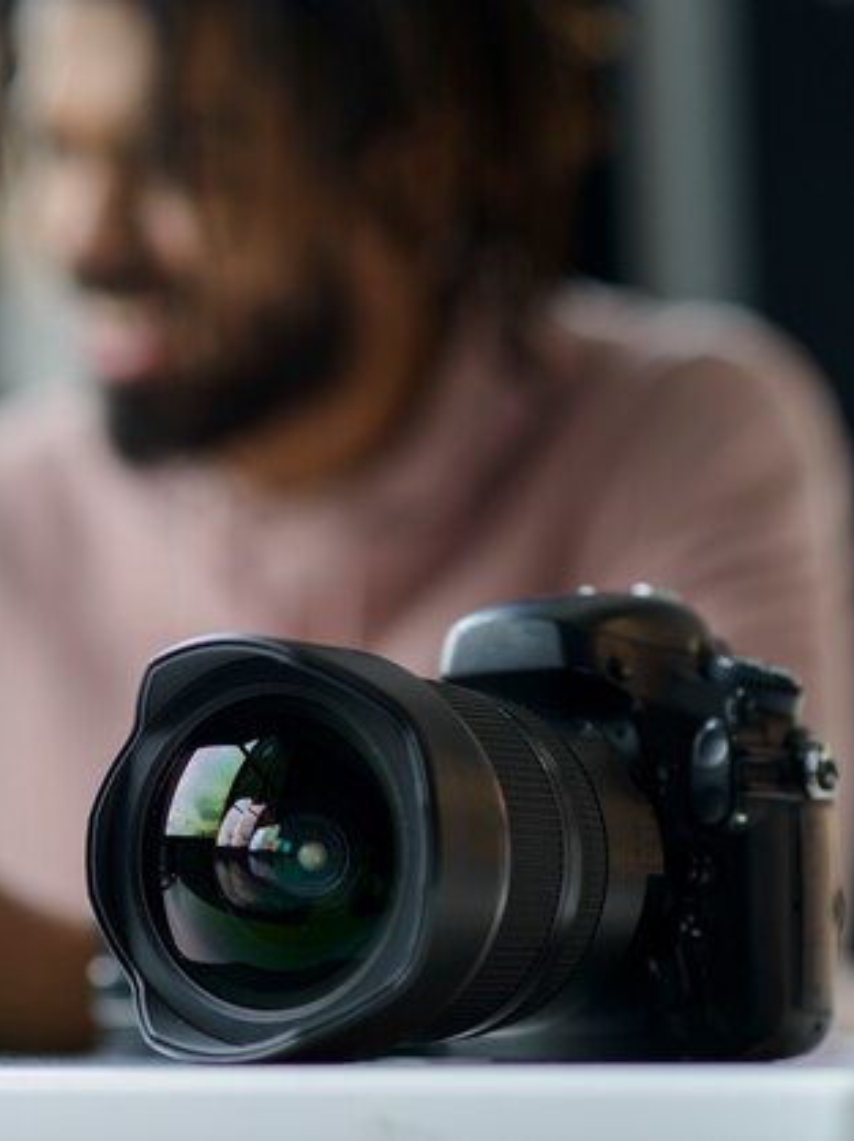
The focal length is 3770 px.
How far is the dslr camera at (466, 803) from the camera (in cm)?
89.4
